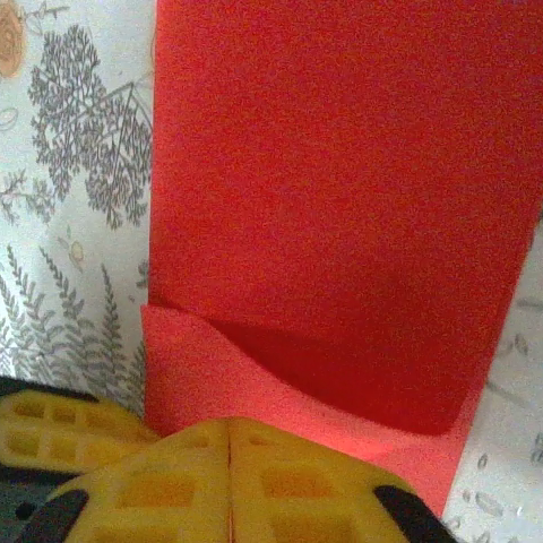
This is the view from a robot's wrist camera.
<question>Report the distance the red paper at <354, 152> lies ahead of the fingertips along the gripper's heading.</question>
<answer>2.9 cm forward.</answer>
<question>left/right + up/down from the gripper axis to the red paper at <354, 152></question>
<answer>2.8 cm right and 5.4 cm up.</answer>
